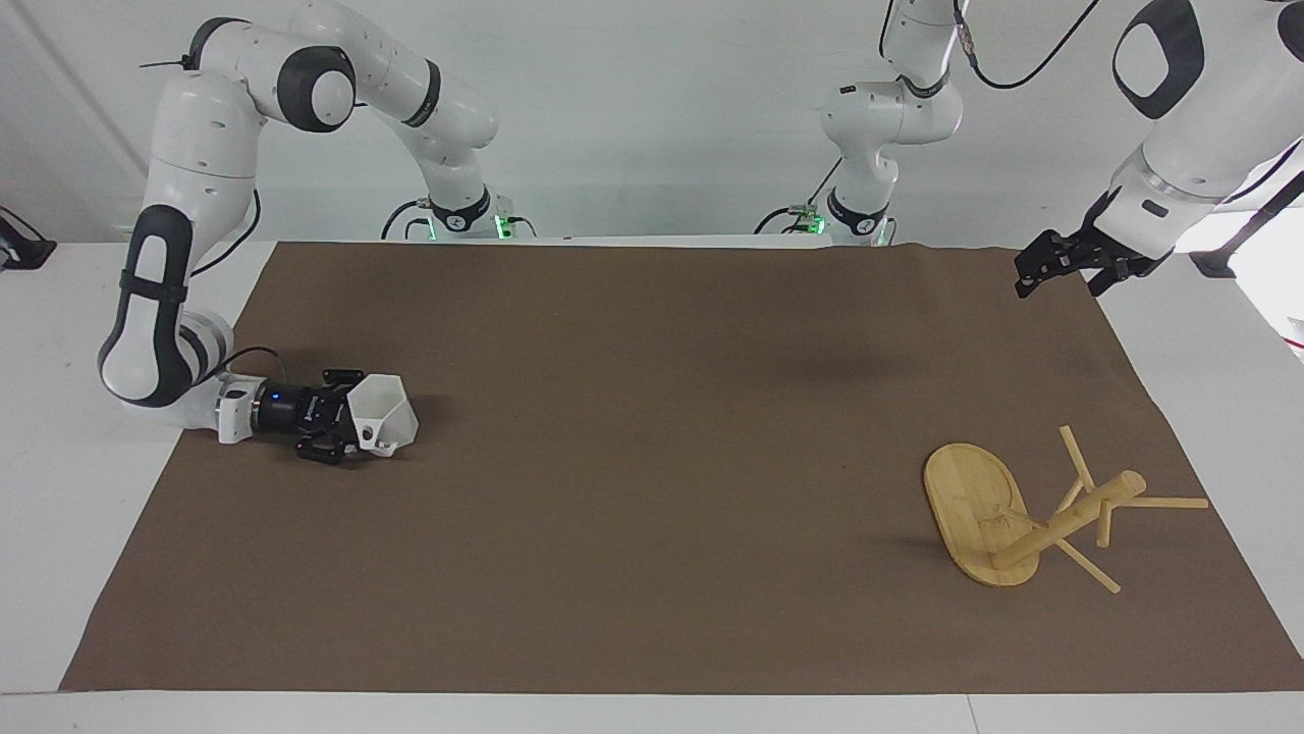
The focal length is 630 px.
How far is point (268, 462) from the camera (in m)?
0.955
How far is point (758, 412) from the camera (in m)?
1.024
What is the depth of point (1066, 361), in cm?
110.1
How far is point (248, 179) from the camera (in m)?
0.801
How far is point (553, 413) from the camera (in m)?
1.017
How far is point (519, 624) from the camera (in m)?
0.827
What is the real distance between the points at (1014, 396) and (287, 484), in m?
1.163
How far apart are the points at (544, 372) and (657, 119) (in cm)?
95.6
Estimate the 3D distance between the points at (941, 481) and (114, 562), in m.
1.180
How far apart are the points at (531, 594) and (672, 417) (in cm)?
34.4
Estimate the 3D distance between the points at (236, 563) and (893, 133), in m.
1.252
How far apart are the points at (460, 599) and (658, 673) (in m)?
0.280
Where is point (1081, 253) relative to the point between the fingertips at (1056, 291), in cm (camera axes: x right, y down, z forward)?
-2.9, -3.0, -8.7
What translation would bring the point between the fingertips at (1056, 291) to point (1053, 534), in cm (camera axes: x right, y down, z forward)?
-0.5, 29.7, -0.3
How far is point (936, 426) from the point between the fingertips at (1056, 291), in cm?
31.2
